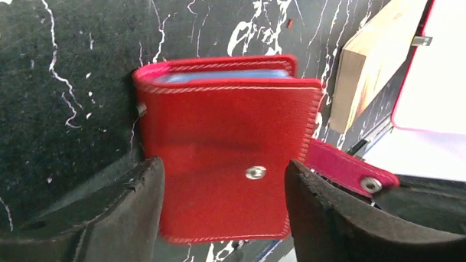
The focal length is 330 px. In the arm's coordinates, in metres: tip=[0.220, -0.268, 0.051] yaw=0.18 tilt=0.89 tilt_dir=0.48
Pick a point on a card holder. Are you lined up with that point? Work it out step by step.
Card holder: at (227, 127)
Spot straight below the gripper: (216, 157)
Error right in the picture: about 0.006 m
Error up in the picture: about 0.015 m
Picture right, in the arm's axes = (cos(yaw), sin(yaw)) = (cos(0.18), sin(0.18)) = (0.984, 0.179)
Picture up, in the arm's axes = (-sin(yaw), cos(yaw)) = (-0.179, 0.984)
Move = error right * picture right + error up * picture up = 0.006 * (0.984, 0.179) + 0.015 * (-0.179, 0.984) = (0.003, 0.016) m
Target = tip + move = (0.220, -0.268) + (0.003, 0.016) = (0.223, -0.252) m
Distance to move = sqrt(0.003^2 + 0.016^2) = 0.016 m
Lined up (within 0.02 m)? 0.016 < 0.02, so yes
